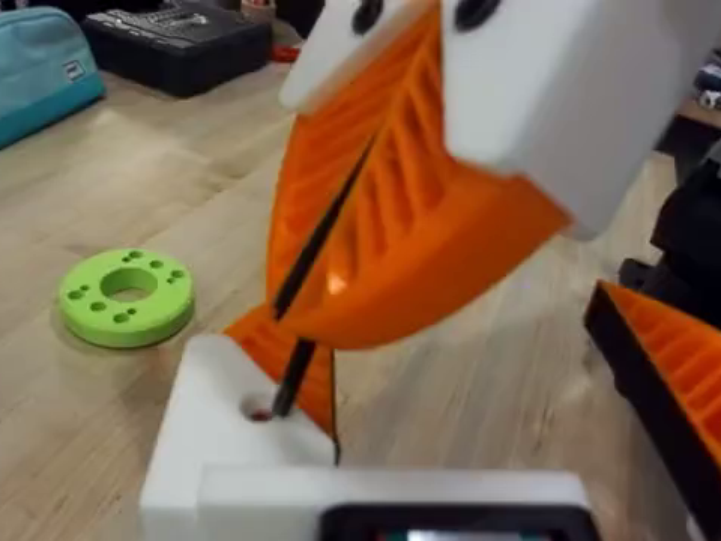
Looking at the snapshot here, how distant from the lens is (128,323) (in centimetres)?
34.7

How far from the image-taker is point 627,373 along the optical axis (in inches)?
4.79

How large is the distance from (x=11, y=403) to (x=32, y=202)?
0.22m

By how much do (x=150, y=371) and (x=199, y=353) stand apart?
229 mm

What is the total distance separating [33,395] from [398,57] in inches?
11.53

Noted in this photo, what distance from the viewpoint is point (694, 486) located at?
0.10m

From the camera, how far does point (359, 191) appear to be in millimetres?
136

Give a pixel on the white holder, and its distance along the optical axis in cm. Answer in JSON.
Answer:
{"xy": [218, 451], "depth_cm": 11.5}

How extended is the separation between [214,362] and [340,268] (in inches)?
1.60

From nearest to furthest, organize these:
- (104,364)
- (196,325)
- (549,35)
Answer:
(549,35)
(104,364)
(196,325)

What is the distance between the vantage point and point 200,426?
0.395ft

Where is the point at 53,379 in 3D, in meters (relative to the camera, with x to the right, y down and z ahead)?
(-0.188, 0.067, 0.325)

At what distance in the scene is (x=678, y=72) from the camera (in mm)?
116

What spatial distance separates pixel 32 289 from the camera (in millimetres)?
381

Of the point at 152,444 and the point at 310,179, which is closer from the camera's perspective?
the point at 310,179

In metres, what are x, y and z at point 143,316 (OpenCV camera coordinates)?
(-0.143, 0.030, 0.354)

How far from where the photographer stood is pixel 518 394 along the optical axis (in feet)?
1.30

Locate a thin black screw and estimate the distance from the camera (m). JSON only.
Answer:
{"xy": [295, 377], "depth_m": 0.132}

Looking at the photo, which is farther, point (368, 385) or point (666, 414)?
point (368, 385)

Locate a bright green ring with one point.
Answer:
[128, 298]
